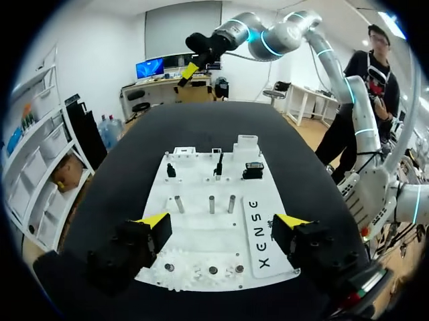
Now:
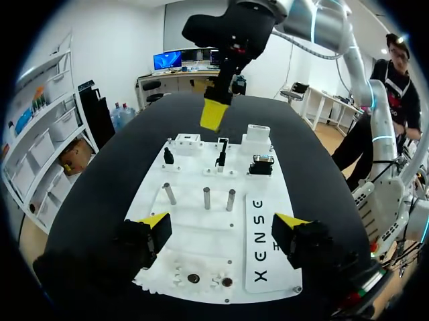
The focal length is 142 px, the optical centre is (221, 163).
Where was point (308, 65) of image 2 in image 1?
[289, 63]
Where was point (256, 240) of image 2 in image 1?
[256, 234]
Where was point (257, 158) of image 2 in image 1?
[249, 166]
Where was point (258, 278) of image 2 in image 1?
[262, 265]
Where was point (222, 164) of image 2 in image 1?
[219, 173]
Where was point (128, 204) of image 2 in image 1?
[139, 217]
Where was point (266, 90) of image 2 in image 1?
[249, 90]
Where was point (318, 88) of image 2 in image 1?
[300, 85]
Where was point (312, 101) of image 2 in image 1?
[295, 97]
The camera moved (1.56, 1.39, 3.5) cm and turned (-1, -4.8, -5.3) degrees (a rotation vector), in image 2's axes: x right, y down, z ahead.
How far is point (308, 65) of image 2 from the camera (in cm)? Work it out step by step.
Same point in image 1: (289, 63)
Lens distortion: too large to triangulate
Depth ≈ 170.1 cm
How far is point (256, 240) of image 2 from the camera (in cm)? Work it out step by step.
Same point in image 1: (256, 234)
Lens distortion: too large to triangulate
Depth ≈ 15.5 cm
